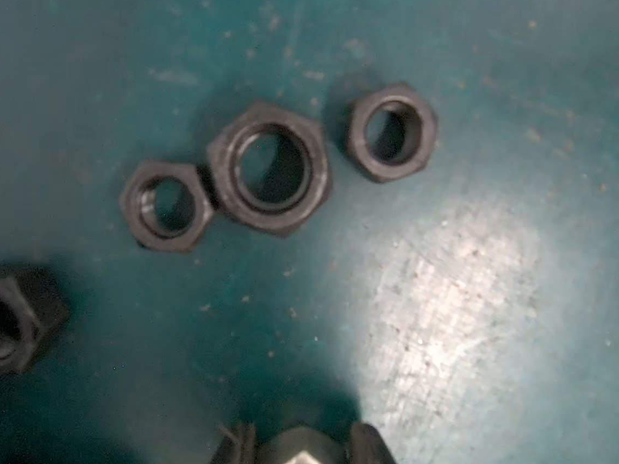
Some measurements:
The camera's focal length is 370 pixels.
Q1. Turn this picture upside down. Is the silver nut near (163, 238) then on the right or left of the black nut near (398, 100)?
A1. right

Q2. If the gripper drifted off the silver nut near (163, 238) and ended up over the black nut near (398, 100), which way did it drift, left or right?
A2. right

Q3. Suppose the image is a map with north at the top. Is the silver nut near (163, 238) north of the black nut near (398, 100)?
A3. no

